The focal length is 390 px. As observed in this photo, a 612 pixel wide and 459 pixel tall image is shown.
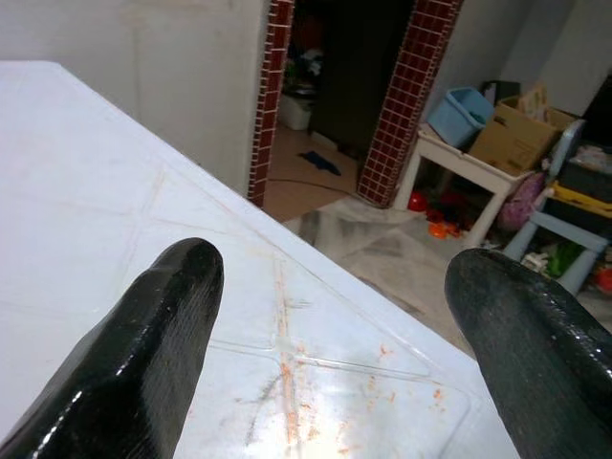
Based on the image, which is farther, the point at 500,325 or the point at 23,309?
the point at 23,309

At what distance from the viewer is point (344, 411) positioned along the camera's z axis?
221 mm

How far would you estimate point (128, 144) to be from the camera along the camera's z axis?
46.1 centimetres

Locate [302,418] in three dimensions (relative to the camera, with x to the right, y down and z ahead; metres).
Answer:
(-0.001, 0.105, 0.214)

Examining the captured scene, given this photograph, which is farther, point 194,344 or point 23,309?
point 23,309

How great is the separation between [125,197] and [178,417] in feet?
1.10

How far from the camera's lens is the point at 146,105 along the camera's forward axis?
0.82m

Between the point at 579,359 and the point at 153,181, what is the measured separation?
399 millimetres

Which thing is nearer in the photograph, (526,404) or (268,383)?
(526,404)

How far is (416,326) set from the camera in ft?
0.94

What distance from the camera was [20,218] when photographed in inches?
12.47

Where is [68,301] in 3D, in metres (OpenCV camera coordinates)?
(-0.154, 0.048, 0.253)

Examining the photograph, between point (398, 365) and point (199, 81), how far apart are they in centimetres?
79.6

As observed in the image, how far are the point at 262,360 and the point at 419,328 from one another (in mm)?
119

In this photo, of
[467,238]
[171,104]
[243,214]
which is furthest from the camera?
[467,238]

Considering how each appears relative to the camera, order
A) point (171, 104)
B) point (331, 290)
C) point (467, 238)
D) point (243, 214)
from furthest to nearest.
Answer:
point (467, 238)
point (171, 104)
point (243, 214)
point (331, 290)

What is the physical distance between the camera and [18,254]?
0.924 feet

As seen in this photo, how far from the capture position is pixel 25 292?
25.5 centimetres

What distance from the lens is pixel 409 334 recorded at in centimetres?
27.8

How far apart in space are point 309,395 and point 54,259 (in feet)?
0.68

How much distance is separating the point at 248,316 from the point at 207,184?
18.9cm

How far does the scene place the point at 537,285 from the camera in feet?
0.25

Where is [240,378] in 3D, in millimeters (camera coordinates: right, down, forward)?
(-37, 88, 227)
